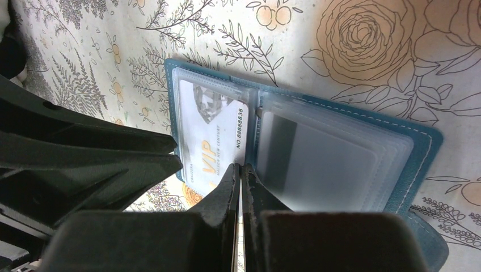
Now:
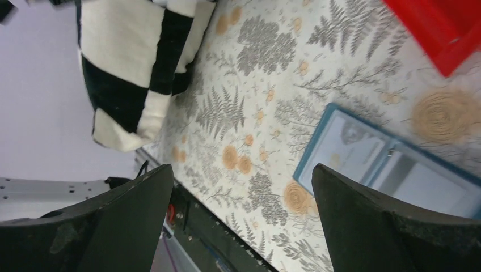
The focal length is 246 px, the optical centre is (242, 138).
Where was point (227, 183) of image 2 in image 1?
hidden
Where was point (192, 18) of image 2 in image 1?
out of view
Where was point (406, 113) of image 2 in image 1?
[306, 39]
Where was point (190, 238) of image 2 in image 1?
hidden
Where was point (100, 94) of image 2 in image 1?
out of view
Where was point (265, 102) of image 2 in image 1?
[115, 66]
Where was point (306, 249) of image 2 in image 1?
hidden
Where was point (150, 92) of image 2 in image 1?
out of view
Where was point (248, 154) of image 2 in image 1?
hidden
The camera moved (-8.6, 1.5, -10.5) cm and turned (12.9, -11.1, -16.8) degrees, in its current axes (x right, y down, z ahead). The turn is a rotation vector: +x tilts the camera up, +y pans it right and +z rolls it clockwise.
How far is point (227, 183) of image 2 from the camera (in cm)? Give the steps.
Same point in image 1: hidden, so can't triangulate
Depth by eye ≈ 42.0 cm
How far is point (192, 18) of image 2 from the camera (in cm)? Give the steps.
Same point in image 1: out of view, so can't triangulate
Depth by eye ≈ 39.0 cm
